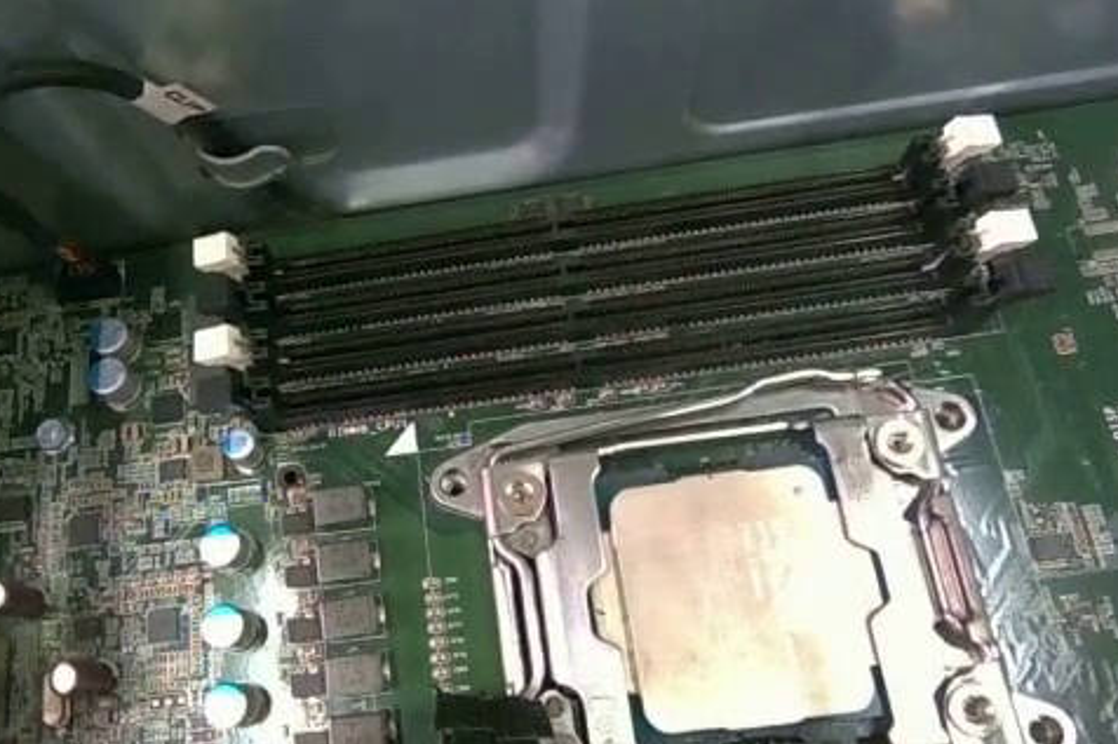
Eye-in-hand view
[request] How wide does the hand have to open to take the cpu? Report lengths in cm. No need to be exact. Return JSON.
[reply] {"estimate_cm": 5}
[request] How far away does the green board sit from the point where this was shot? Report lengths in cm. No need to be exact. Return JSON.
[reply] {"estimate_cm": 19}
